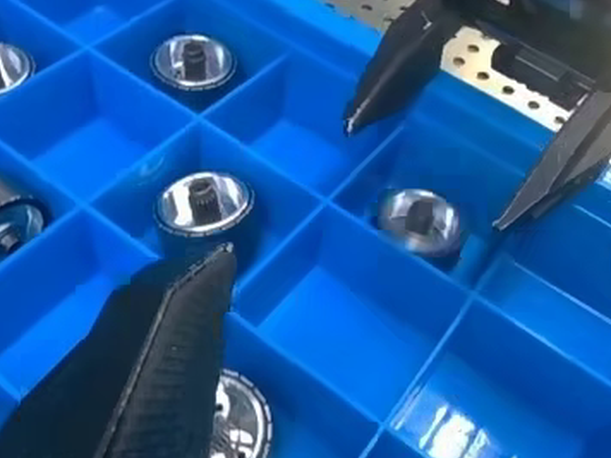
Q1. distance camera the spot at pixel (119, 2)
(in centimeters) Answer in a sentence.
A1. The estimated depth of the spot at pixel (119, 2) from the camera is 30.4 centimeters.

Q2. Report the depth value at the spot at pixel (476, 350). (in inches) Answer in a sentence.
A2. In this image, the depth of the spot at pixel (476, 350) is roughly 8.5 inches.

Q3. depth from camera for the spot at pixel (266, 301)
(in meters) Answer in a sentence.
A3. Looking through the camera, the spot at pixel (266, 301) is about 0.224 meters away.

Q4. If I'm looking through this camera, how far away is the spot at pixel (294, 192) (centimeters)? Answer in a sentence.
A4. Looking through the camera, the spot at pixel (294, 192) is about 23.2 centimeters away.

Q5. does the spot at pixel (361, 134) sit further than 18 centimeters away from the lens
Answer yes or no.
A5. yes

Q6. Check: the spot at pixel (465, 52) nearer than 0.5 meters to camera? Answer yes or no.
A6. yes

